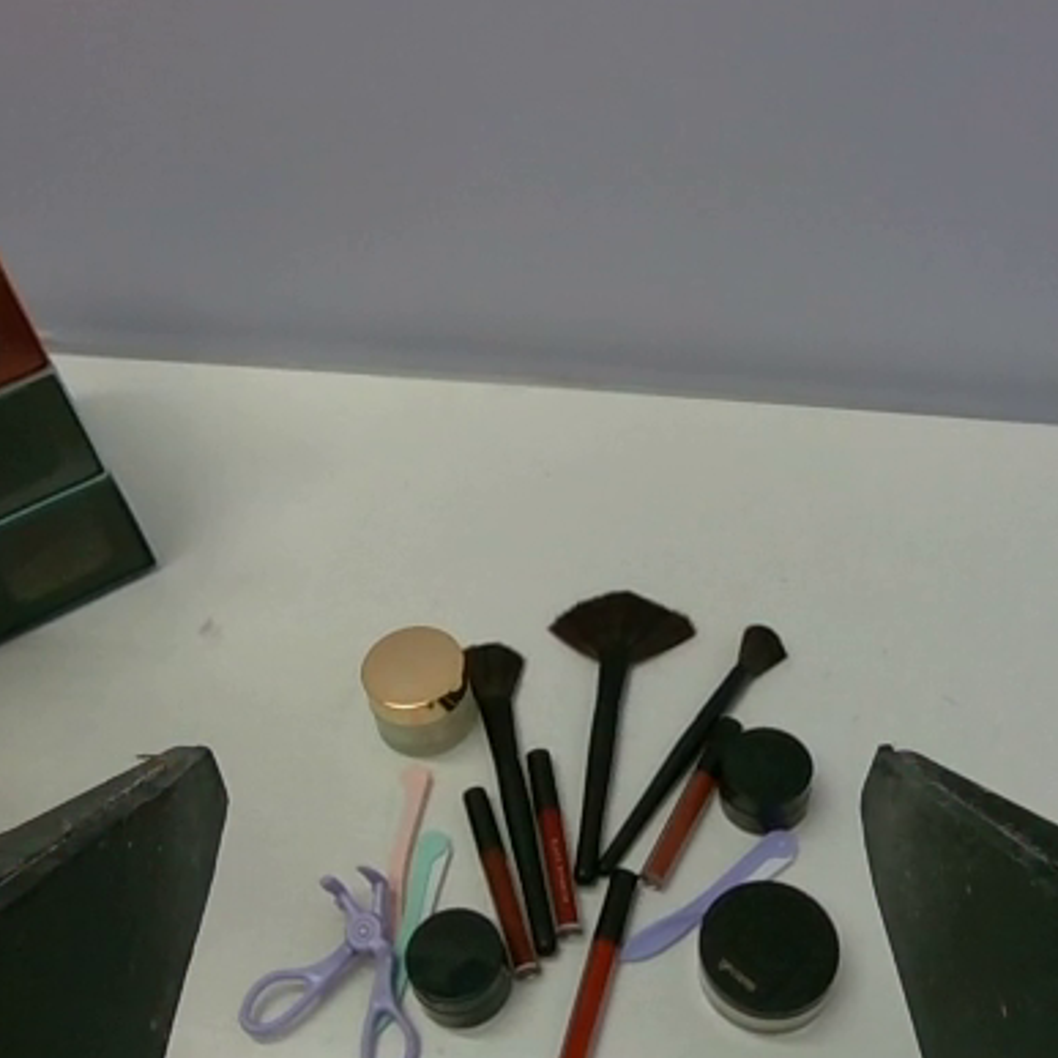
Suppose the image is mirrored so that its left and right trade places. Is the lavender curler then on the left or right side?
right
Sweeping sideways from the photo's centre, which direction gets you to the lavender curler before you hit the edge, left or right?
left
If y coordinates were measured upward from the bottom edge of the photo, which of the gold-lidded jar or the lavender curler would have the larger y?
the gold-lidded jar
